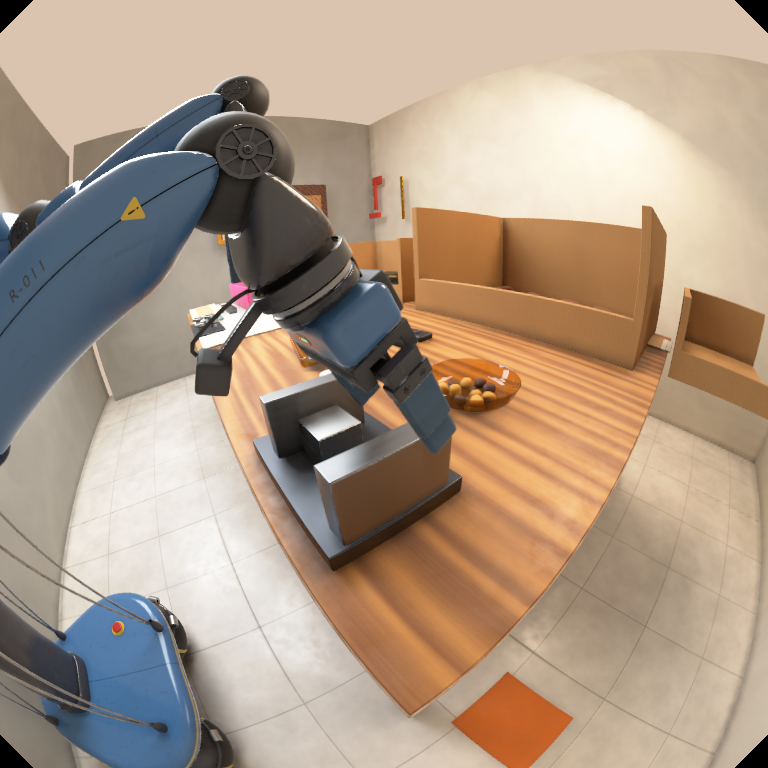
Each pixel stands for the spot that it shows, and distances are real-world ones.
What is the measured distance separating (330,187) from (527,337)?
3033 millimetres

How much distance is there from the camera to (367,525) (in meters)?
0.278

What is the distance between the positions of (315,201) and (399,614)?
3.374m

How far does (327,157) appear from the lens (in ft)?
9.044

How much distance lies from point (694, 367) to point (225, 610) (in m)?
1.577

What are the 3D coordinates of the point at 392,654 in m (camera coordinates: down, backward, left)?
(0.219, -0.187, -0.007)

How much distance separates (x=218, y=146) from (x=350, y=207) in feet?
11.817

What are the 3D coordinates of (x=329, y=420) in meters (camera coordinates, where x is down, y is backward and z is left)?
(0.045, -0.384, 0.068)

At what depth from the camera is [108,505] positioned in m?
1.130

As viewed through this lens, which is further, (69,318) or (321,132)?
(321,132)

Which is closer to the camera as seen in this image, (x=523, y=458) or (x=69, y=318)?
(x=69, y=318)

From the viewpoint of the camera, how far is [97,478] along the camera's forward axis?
1304 millimetres

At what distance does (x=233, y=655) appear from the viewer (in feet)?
2.055

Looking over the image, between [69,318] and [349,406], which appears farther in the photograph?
[349,406]

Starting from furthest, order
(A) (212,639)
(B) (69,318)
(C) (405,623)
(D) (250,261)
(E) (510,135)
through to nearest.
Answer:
1. (E) (510,135)
2. (A) (212,639)
3. (C) (405,623)
4. (D) (250,261)
5. (B) (69,318)

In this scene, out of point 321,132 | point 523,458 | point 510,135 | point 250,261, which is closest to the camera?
point 250,261

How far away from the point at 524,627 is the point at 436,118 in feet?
11.628

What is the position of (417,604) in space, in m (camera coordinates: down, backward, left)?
(0.197, -0.231, -0.030)

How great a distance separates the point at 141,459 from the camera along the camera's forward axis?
1.510 metres

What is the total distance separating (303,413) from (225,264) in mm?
2870

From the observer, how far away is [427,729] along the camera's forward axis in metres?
0.444

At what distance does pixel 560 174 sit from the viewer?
1599 mm

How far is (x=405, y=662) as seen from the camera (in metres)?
0.180
